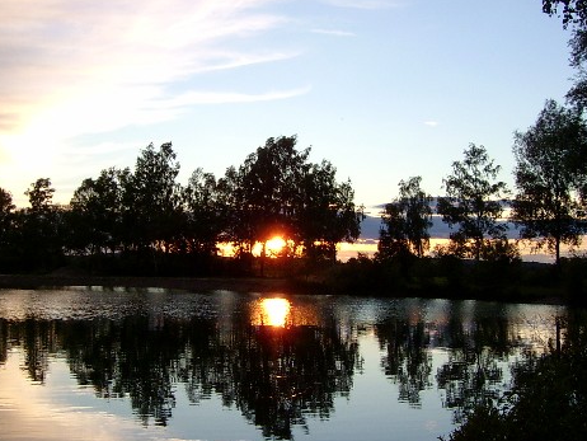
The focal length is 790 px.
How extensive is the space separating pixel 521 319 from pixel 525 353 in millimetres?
21738

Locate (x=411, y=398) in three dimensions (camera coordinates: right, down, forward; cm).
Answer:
(361, 548, 2467)

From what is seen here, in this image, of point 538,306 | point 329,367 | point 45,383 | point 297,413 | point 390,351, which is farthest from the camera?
point 538,306

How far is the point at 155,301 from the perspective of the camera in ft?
238

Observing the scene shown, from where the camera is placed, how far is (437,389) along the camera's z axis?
26.4 metres

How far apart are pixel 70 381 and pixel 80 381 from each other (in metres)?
0.33

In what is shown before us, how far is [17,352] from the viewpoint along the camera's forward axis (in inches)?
1313

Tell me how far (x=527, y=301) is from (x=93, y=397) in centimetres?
6056

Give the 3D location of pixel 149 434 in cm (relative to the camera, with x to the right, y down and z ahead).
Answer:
(-341, 504, 1876)

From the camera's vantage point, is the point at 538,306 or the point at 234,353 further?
the point at 538,306

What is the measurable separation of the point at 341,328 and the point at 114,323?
545 inches

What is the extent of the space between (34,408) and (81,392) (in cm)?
284

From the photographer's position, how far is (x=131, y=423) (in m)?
19.8

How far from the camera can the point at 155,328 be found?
150 feet

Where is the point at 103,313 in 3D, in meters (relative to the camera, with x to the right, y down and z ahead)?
(-13.66, 6.66, 56.62)

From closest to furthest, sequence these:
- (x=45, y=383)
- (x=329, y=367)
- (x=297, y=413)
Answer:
(x=297, y=413), (x=45, y=383), (x=329, y=367)

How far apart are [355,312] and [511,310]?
1291 centimetres

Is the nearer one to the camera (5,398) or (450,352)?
(5,398)

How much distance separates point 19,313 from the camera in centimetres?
5506

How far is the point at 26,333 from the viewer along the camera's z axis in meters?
41.3

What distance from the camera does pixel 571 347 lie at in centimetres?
1299

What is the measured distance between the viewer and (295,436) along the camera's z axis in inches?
747

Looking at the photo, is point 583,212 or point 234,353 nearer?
point 234,353
